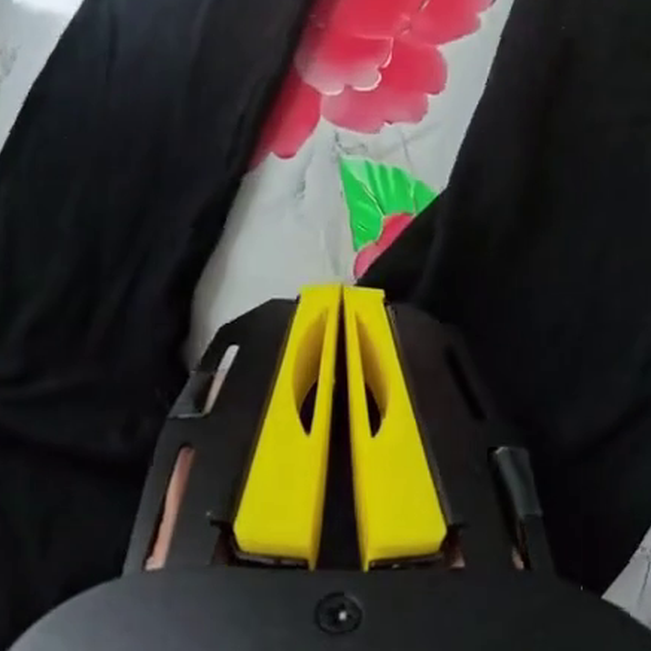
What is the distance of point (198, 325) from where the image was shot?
0.601 ft

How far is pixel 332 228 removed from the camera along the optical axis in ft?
0.562

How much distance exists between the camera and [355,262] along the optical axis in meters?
0.171

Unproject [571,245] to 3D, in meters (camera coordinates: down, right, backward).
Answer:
(-0.031, 0.100, -0.151)

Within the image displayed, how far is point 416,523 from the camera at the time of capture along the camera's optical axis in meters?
0.065

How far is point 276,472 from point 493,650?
0.046 metres

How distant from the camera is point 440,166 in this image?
16.3 cm

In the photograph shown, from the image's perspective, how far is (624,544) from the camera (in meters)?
0.149

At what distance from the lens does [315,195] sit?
6.75 inches

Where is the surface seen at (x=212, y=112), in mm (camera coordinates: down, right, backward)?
(-96, -53, -172)

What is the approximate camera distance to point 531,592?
49mm

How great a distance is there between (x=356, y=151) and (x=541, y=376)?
0.398 ft

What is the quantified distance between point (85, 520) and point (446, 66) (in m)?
0.292

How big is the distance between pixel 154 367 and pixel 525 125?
190 mm

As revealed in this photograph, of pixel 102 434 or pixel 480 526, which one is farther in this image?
pixel 102 434

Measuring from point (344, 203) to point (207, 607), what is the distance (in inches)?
5.99

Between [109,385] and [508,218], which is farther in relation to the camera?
[109,385]

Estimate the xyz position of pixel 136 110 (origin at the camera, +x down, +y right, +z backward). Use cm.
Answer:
(-10.3, -9.4, -17.8)

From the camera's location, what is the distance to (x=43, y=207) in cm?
18.9

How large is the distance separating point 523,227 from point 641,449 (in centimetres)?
11.1

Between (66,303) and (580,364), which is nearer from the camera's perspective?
(580,364)
